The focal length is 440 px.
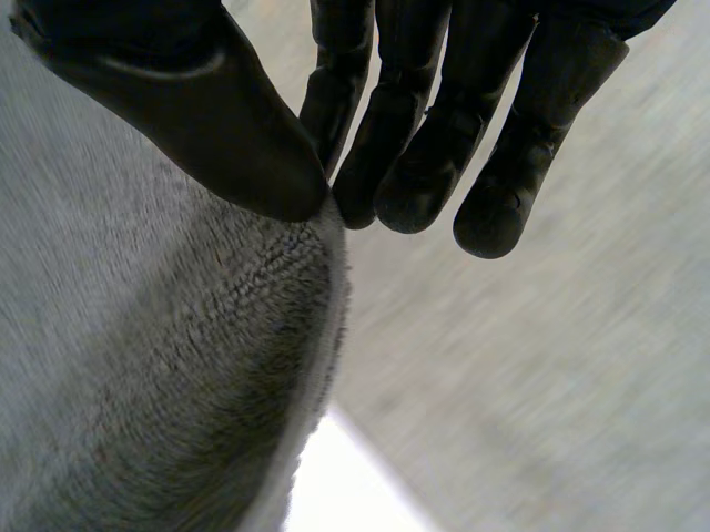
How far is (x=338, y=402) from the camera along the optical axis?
2.069 ft

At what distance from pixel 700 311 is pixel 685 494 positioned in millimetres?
195

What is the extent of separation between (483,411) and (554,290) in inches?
6.89

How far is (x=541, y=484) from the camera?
20.31 inches

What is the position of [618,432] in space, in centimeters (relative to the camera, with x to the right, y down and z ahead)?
(30.2, 19.3, 49.0)

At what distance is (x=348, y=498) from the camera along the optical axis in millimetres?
564

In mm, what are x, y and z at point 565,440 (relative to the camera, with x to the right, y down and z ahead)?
(252, 210, 510)

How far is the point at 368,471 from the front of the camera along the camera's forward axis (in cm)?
60.3

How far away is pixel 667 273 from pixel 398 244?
1.044 feet

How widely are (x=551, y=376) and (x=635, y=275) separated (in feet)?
0.494

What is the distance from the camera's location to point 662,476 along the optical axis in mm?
469

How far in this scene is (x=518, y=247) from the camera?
0.553 meters

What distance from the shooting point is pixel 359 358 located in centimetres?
62.4

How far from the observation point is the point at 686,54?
497 mm

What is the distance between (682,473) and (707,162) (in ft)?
1.115

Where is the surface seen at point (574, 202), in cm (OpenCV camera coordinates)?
(27.2, -7.3, 53.0)

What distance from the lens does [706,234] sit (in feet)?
1.553

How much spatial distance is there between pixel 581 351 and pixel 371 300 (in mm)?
273
